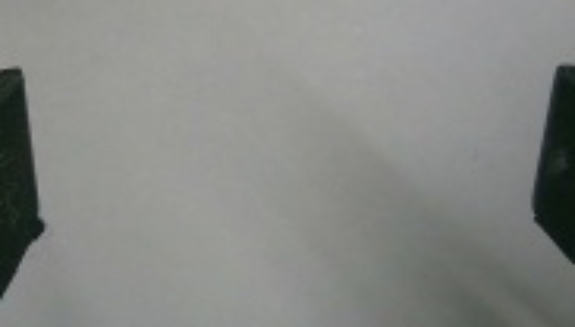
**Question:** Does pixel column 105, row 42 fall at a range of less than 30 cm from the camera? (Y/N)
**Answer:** Y.

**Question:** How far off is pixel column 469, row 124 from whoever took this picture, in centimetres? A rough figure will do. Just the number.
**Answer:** 16

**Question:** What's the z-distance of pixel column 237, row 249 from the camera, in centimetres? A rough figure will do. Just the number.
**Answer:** 16

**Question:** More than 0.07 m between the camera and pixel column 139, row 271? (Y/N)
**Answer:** Y.

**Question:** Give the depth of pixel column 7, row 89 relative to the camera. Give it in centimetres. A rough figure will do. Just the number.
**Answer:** 9

